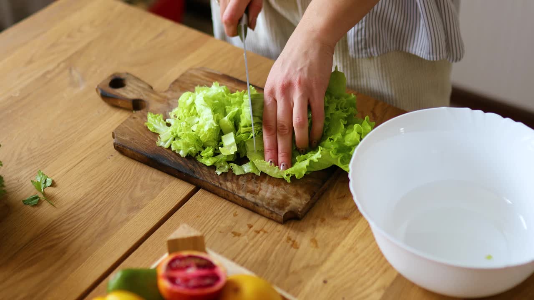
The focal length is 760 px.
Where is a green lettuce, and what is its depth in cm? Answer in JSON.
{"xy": [233, 137], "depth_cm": 99.7}
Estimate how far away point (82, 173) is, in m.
1.01
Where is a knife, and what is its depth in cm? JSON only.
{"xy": [243, 38], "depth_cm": 104.9}
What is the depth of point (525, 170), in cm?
90.3
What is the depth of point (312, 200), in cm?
95.6
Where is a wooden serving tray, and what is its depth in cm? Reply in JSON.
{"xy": [195, 171], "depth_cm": 99.5}
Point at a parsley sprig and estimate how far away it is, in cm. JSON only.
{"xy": [40, 188], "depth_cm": 98.9}
